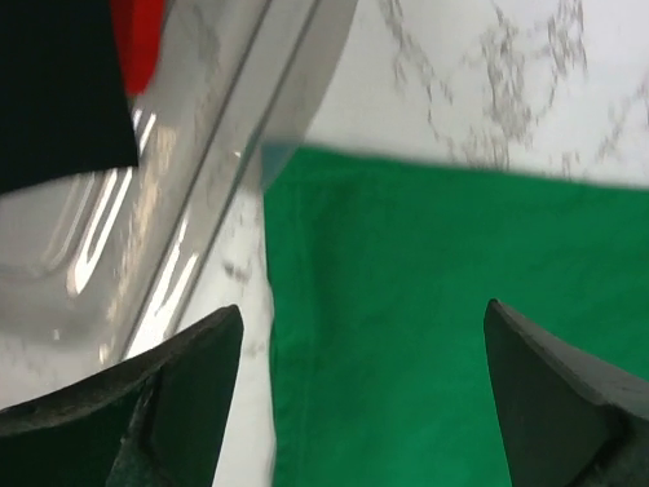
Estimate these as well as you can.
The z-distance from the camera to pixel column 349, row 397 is 0.311 m.
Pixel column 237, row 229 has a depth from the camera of 0.276 m.
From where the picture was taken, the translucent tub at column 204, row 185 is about 0.268 m away.
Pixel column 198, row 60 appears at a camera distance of 0.253 m.
